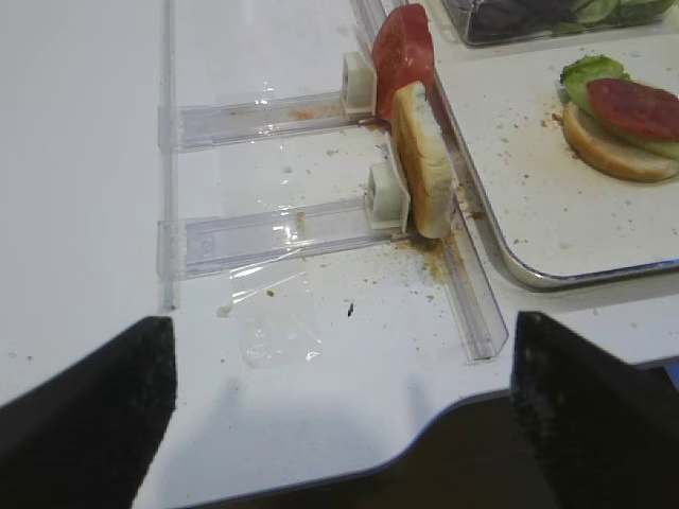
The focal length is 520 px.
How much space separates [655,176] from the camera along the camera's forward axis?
33.9cm

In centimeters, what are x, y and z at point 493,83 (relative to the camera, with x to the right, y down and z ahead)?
(11.7, -11.2, 40.0)

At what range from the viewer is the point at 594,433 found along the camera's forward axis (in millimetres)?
86

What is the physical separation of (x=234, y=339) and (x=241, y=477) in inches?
2.77

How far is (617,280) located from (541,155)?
9.9 centimetres

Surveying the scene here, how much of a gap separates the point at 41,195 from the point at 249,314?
16.9cm

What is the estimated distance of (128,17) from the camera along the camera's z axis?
453 millimetres

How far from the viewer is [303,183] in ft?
1.151

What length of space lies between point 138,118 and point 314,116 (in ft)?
0.425

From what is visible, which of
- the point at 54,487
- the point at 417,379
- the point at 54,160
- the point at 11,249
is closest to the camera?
the point at 54,487

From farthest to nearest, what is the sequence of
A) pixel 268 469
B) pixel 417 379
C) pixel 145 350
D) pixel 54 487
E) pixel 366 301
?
1. pixel 366 301
2. pixel 417 379
3. pixel 268 469
4. pixel 145 350
5. pixel 54 487

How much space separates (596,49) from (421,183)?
0.256 meters

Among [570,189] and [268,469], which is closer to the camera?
[268,469]

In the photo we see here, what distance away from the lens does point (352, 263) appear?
31.7 cm

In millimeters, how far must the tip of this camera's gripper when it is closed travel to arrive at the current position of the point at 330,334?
174

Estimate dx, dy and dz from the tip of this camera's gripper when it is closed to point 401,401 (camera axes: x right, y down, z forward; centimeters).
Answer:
(3.0, 6.2, 15.1)

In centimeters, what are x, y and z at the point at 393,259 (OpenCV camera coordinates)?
(3.2, 1.8, 31.9)

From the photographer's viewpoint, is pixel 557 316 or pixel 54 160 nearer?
pixel 557 316

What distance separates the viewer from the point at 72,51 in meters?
0.428

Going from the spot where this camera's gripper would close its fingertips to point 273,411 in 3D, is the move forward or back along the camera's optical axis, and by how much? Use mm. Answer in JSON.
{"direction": "forward", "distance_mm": 148}

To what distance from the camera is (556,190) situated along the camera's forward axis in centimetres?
34.3

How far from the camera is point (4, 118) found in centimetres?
38.7

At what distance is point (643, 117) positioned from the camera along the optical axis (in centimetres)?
33.6

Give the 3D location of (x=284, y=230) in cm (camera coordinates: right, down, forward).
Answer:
(-3.6, 0.1, 33.0)

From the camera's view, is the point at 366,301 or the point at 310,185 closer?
the point at 366,301

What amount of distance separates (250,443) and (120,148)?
22.5cm

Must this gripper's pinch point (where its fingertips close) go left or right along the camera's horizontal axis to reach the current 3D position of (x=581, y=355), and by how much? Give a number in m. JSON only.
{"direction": "right", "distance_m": 0.042}
